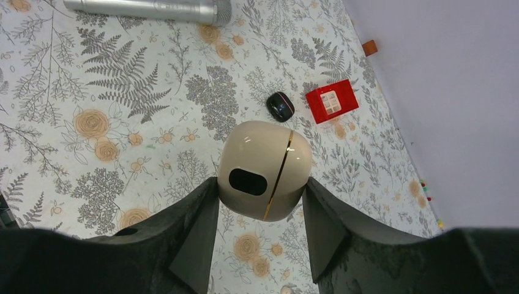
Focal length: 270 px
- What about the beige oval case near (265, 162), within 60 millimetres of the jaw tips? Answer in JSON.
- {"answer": true}
